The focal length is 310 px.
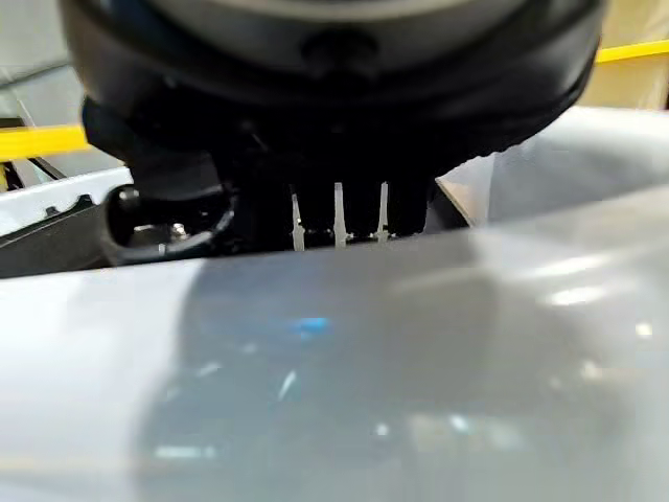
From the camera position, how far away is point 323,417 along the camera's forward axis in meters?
0.068

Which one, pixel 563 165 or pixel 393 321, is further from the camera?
pixel 563 165

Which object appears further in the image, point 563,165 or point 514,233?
point 563,165

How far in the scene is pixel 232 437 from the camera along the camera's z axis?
67 mm

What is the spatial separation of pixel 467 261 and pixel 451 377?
0.030 m

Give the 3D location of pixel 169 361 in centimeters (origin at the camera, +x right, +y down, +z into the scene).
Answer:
(-3.1, 1.8, 5.9)

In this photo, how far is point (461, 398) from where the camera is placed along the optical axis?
6.9 cm

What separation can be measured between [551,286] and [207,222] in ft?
0.263

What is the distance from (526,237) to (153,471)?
9.5 cm

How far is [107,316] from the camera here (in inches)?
2.83

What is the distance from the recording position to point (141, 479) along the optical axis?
65 mm

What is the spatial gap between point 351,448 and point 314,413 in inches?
0.40

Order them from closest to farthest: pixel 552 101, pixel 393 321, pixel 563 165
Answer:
1. pixel 552 101
2. pixel 393 321
3. pixel 563 165

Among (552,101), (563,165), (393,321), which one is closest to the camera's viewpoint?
(552,101)

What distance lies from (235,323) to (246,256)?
0.027m

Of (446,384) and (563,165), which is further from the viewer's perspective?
(563,165)

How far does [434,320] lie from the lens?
0.080 meters

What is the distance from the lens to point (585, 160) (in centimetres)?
12.4

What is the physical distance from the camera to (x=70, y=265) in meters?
0.141

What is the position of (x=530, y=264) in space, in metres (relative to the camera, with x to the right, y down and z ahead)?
(0.047, 0.000, 0.076)

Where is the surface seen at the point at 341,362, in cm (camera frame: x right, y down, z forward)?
(0.2, 2.3, 7.5)

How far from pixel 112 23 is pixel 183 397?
6.2 cm

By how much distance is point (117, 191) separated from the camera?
0.264 feet
